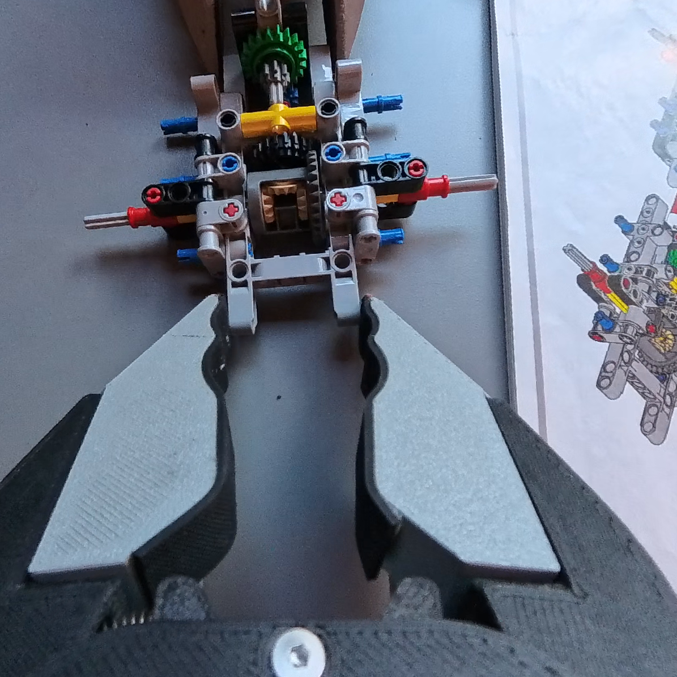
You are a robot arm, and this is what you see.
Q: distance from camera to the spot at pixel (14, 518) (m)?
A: ~0.064m
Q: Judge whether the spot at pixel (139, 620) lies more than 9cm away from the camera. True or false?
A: False
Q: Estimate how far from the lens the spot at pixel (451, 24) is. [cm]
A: ~19.0cm
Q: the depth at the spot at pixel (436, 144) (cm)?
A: ~17.6cm
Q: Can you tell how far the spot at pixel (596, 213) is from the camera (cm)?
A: ~16.7cm
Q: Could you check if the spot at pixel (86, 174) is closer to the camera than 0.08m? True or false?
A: False
